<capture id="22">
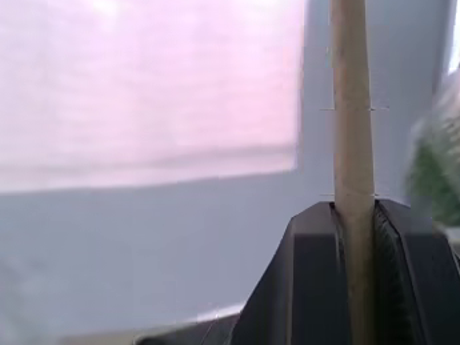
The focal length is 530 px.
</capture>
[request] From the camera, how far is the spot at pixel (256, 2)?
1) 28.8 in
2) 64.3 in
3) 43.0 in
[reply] 1) 28.8 in
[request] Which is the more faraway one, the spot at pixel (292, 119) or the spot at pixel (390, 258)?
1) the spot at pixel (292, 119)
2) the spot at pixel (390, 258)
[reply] 1) the spot at pixel (292, 119)
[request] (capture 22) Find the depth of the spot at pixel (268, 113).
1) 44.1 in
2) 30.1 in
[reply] 2) 30.1 in
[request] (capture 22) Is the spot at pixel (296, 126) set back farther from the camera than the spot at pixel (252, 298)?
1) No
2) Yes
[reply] 2) Yes
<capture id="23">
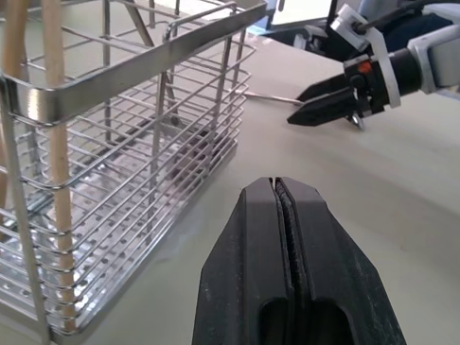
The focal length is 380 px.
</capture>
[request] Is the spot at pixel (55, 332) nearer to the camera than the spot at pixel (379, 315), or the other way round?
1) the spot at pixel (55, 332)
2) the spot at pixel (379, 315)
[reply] 2) the spot at pixel (379, 315)
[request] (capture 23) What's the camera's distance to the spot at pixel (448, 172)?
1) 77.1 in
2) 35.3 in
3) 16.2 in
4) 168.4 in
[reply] 3) 16.2 in
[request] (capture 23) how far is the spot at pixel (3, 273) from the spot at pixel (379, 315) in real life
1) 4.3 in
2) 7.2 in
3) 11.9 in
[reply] 2) 7.2 in
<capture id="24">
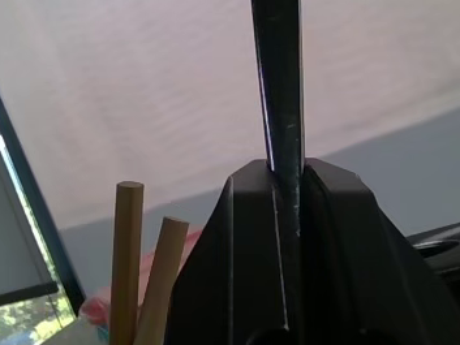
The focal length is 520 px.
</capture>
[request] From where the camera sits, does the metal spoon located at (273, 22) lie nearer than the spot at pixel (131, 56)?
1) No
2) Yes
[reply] 2) Yes
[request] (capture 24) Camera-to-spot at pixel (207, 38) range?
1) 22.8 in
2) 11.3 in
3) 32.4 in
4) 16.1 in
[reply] 3) 32.4 in
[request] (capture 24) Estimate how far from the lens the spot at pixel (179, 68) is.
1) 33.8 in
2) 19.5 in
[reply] 1) 33.8 in
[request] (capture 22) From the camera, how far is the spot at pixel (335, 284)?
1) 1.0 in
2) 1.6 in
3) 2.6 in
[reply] 3) 2.6 in
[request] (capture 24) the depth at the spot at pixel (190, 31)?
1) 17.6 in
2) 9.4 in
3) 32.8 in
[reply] 3) 32.8 in
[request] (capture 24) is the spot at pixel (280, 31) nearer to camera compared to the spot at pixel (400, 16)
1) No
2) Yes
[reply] 2) Yes
